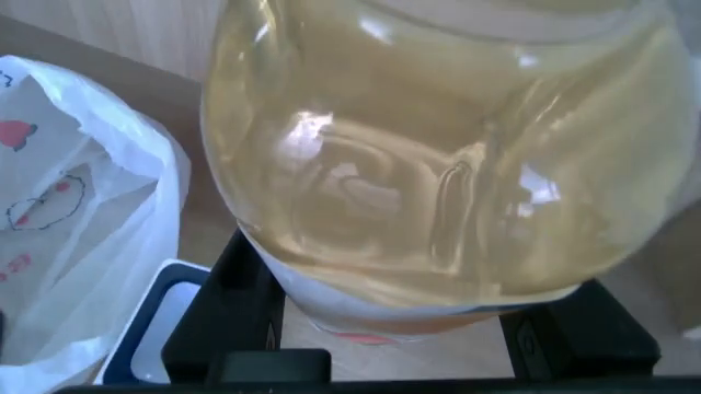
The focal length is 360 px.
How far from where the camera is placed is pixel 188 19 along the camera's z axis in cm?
41.6

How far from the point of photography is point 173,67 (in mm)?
459

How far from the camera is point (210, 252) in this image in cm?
29.2

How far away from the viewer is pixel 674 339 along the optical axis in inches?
12.52

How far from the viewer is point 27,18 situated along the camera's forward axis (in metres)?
0.473

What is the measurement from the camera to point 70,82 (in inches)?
11.21

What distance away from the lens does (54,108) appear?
31.3 cm
